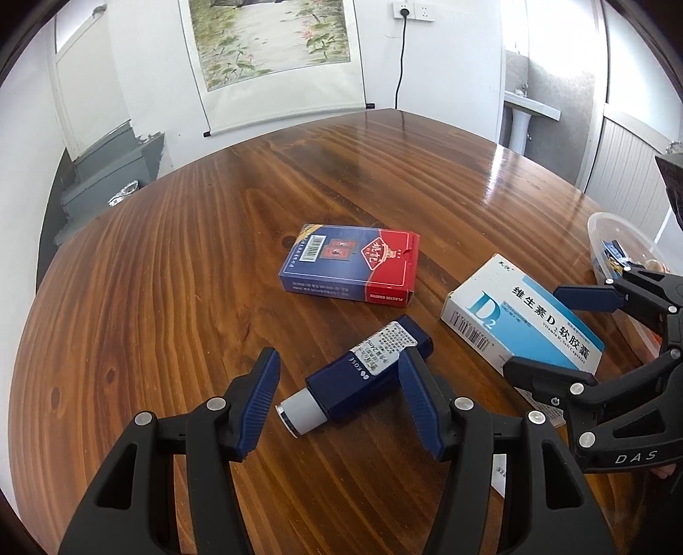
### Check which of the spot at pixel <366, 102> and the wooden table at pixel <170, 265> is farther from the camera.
I'd go with the spot at pixel <366, 102>.

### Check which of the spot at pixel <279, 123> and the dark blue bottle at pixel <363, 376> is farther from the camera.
I'd go with the spot at pixel <279, 123>.

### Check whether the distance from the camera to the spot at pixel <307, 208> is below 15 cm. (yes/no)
No.

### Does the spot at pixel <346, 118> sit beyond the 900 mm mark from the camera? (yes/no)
No.

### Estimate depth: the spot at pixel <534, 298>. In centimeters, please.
Its depth is about 13.2 cm.

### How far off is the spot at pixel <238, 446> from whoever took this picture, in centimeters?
Estimated at 6.2 cm.

